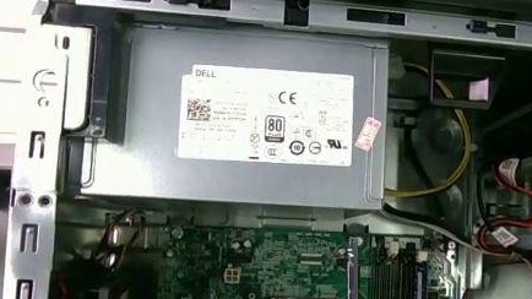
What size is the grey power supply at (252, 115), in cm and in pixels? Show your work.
True span ≈ 11.6 cm
Edge pixels: (126, 109), (384, 123)
Apparent span = √((384 − 126)² + (123 − 109)²) = 258 px
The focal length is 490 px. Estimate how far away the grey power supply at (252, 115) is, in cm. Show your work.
Distance = focal length × true span / apparent span = 490 × 11.6 / 258 = 22.0 cm
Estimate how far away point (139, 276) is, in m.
0.28
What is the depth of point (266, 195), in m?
0.22
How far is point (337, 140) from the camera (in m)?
0.22
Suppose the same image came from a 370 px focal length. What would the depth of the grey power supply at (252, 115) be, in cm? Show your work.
Distance = focal length × true span / apparent span = 370 × 11.6 / 258 = 16.6 cm
